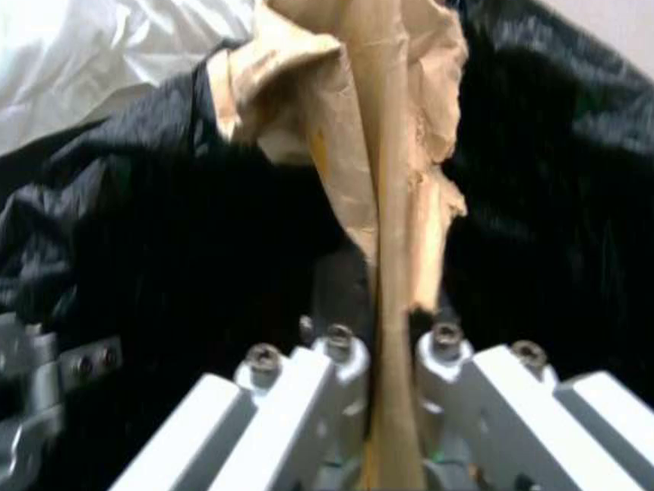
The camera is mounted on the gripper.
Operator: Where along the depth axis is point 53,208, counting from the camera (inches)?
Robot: 5.3
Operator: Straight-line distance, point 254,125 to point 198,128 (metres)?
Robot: 0.038
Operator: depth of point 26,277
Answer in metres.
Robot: 0.131
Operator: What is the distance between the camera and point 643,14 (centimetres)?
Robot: 93.7
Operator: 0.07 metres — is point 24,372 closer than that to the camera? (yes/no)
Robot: no
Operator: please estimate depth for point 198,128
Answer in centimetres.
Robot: 14.8
